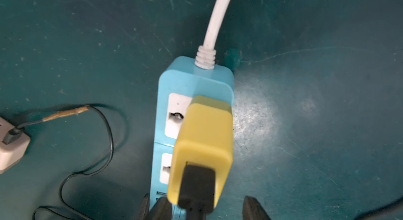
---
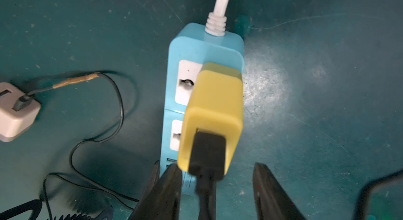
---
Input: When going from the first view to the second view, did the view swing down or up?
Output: down
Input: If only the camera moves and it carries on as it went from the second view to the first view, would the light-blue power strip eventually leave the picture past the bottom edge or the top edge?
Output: the bottom edge
